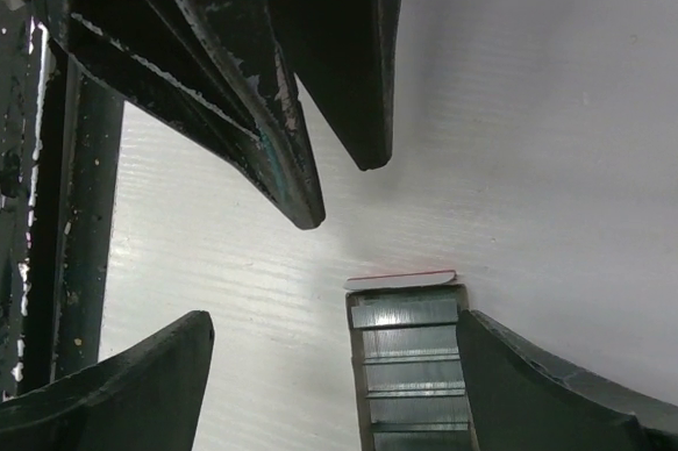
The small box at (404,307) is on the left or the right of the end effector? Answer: Right, as far as I can tell.
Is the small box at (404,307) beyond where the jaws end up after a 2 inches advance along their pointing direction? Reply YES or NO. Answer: NO.
